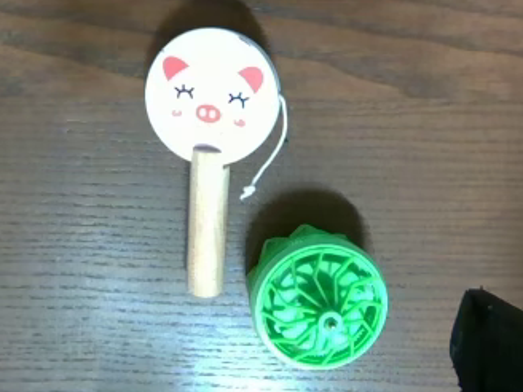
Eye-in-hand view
Which way must the round green ridged toy move, left or right in the image, to line up with the gripper?
left
With the gripper heading straight on, would it pass within 1 cm of the wooden handle? Answer yes or no.
no
with the round green ridged toy as reference, is the wooden handle up or down in the image
up
